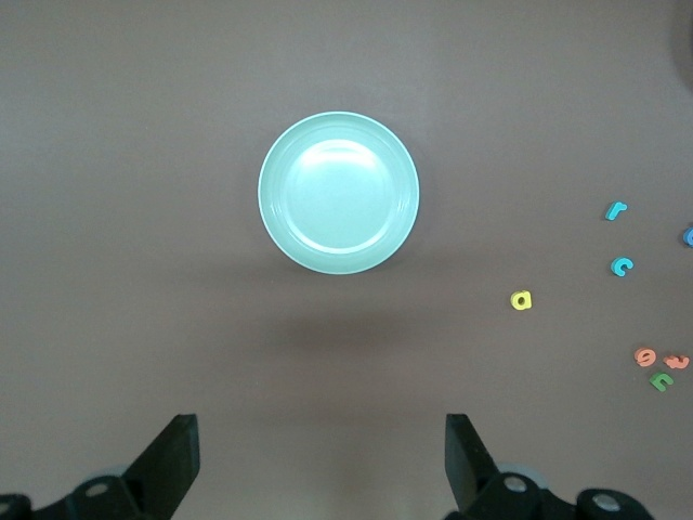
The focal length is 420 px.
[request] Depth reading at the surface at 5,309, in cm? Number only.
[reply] 56.2
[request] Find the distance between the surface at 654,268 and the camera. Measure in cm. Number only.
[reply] 56.3
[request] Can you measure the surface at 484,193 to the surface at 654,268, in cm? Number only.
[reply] 25.9
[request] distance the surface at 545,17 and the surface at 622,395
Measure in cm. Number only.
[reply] 52.2
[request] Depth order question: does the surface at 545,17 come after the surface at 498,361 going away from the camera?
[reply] No
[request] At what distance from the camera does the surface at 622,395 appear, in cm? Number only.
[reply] 60.2
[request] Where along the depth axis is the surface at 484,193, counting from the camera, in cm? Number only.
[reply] 53.9
